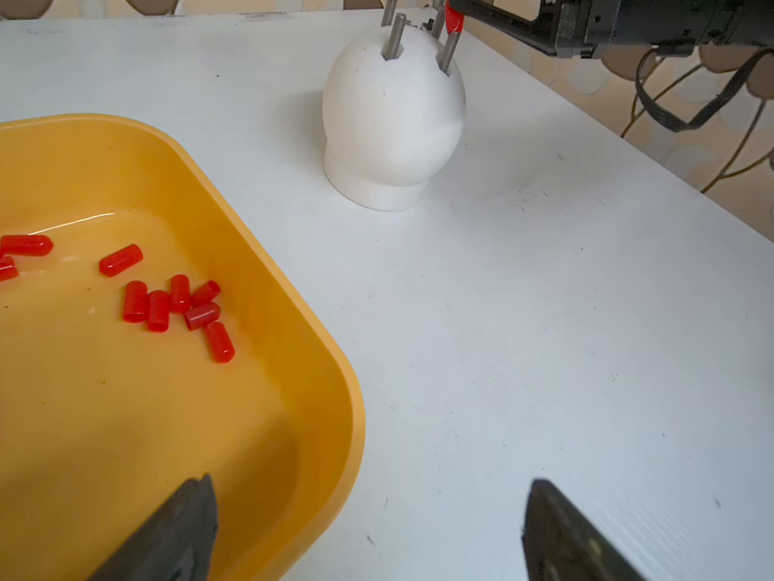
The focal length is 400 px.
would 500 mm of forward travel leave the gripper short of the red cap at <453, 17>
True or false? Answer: false
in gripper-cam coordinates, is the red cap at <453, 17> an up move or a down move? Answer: up
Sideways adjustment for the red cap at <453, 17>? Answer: right by 61 mm
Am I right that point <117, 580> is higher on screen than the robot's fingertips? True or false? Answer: false
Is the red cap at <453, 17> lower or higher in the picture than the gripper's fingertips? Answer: higher
